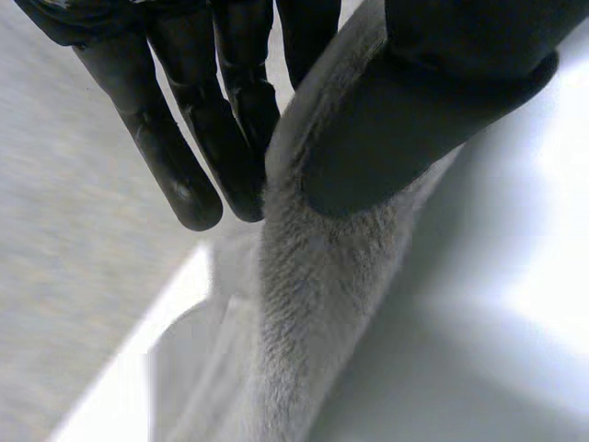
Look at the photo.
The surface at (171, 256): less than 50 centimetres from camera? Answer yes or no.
No.
